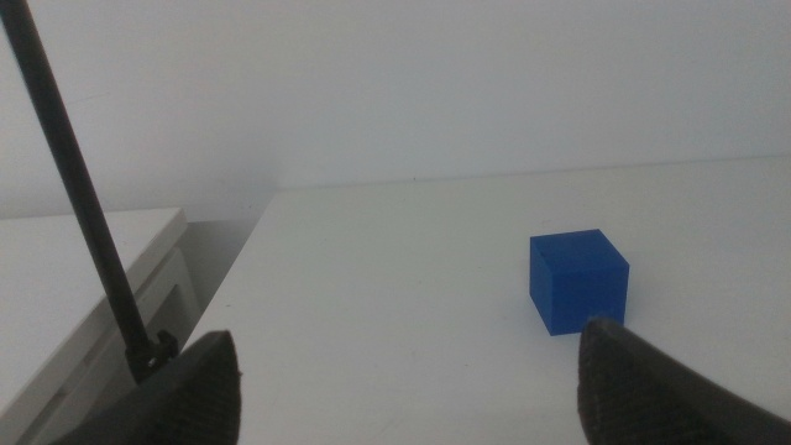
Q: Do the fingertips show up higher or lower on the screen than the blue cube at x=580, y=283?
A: Lower
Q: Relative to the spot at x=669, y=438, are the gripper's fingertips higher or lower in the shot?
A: Higher
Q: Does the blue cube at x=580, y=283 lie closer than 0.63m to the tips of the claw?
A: Yep
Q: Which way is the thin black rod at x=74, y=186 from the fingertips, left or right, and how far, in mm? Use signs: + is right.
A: -245
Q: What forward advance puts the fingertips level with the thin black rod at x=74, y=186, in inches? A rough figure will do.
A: 12
